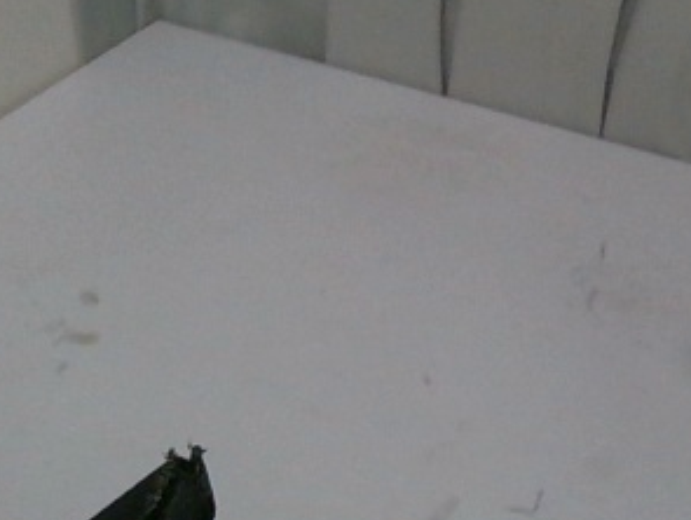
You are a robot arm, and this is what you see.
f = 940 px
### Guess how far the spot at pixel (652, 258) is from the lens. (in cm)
Somewhere near 56.6 centimeters.

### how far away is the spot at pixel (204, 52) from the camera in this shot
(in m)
It's roughly 0.740 meters from the lens.

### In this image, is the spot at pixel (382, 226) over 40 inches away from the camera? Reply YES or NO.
NO

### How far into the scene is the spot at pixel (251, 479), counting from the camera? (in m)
About 0.421 meters.

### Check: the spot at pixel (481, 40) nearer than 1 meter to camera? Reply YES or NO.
YES

